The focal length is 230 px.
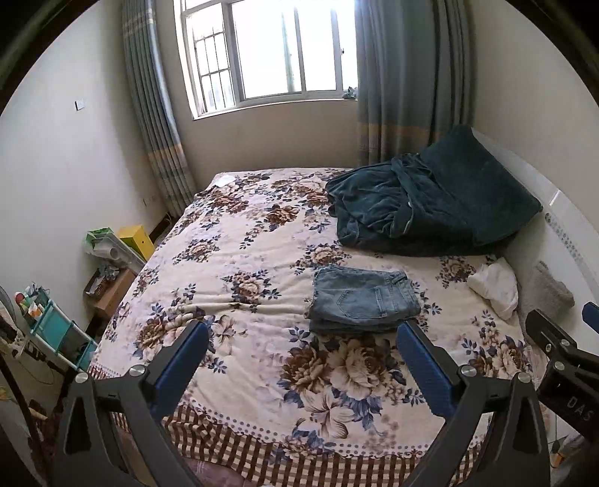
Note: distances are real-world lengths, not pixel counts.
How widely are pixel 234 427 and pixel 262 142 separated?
6.306ft

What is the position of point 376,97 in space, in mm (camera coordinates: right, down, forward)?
(513, -1087, 1270)

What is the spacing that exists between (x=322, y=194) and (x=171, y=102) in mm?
1695

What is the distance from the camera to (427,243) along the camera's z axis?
884 mm

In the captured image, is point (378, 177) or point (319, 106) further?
point (319, 106)

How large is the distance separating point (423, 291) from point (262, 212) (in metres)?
0.89

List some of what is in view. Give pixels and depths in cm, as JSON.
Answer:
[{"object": "bedspread", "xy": [232, 239], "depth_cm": 107.9}, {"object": "pants", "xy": [365, 297], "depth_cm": 67.0}, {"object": "dark green blanket", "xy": [423, 202], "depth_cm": 88.6}]

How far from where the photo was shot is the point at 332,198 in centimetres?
121.2

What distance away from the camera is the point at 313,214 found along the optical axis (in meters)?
1.16

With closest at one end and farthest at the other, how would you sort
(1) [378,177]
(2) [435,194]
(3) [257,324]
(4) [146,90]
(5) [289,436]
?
1. (5) [289,436]
2. (3) [257,324]
3. (2) [435,194]
4. (1) [378,177]
5. (4) [146,90]

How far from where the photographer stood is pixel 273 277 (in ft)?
2.89

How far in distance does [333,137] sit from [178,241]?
4.477ft

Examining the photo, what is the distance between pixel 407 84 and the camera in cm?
115.6

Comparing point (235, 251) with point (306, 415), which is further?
point (235, 251)

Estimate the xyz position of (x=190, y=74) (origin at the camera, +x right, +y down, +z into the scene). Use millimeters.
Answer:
(-1004, -1611, 1405)

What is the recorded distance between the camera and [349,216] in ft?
3.49

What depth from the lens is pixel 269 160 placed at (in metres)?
1.87

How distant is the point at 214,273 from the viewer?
0.92m
